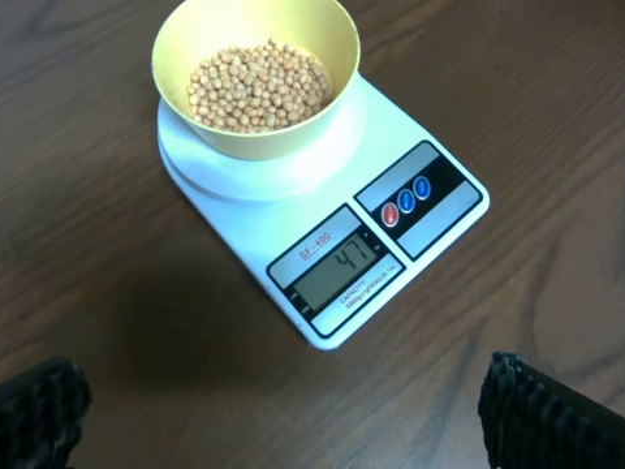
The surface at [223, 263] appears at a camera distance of 27.6 cm.
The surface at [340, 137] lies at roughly 26.8 cm from the camera.
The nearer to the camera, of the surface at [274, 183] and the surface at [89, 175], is the surface at [274, 183].
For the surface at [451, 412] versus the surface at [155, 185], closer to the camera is the surface at [451, 412].
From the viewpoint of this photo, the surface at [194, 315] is 26.2 cm away.
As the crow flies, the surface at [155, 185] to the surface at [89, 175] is 5.2 cm.
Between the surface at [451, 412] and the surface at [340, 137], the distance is 17.5 cm.
